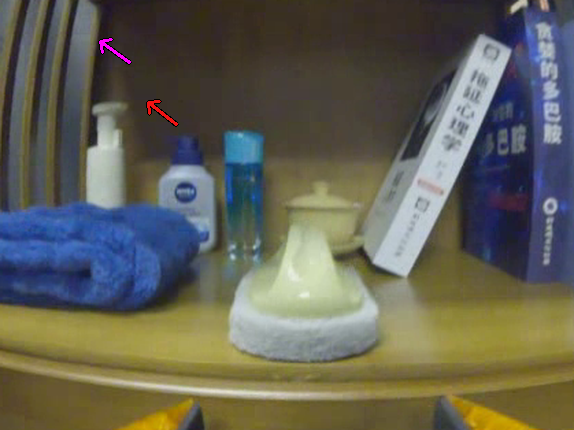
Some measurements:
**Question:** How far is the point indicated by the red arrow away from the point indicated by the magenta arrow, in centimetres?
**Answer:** 12.3 cm

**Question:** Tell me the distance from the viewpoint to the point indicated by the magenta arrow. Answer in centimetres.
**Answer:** 51.7 cm

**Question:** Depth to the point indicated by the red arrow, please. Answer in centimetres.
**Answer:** 53.8 cm

